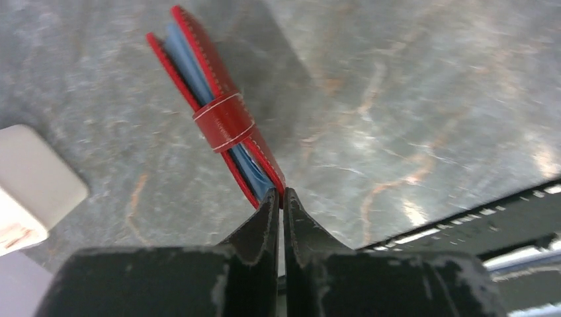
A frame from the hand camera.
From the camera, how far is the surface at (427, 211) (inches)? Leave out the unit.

8.6

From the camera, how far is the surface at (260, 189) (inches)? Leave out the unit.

6.0

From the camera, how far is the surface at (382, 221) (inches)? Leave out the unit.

9.2

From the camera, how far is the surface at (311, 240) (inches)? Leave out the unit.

3.3

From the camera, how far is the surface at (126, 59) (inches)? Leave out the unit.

8.1

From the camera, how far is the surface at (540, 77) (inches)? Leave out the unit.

6.2

